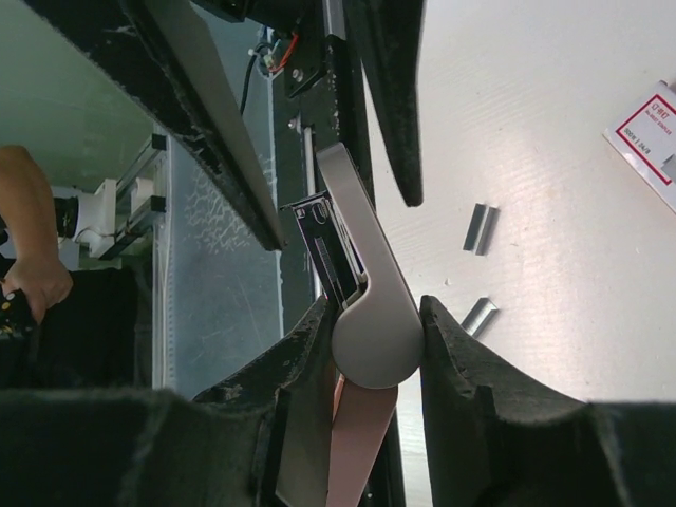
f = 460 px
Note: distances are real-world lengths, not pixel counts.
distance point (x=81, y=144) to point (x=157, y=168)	97.8 centimeters.
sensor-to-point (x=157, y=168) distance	90.2 centimeters.
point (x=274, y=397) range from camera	7.4 centimeters.
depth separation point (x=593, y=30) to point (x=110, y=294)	81.8 centimeters.
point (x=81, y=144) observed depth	168.0 centimeters.
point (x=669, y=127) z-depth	21.6 centimeters.
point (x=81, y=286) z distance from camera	107.0 centimeters.
